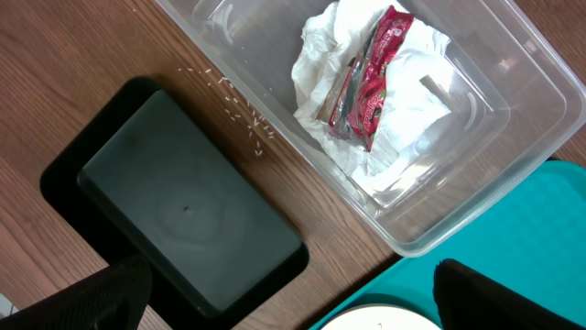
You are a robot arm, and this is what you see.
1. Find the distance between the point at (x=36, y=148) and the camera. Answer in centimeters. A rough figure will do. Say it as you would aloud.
thirty-six centimetres
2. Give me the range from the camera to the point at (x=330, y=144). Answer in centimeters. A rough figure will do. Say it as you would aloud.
twenty-eight centimetres
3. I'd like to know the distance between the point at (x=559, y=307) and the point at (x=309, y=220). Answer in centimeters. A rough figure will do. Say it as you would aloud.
thirty-one centimetres
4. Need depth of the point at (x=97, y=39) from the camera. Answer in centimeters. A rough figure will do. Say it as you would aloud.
thirty-four centimetres
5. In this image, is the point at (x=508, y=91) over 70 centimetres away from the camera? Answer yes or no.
no
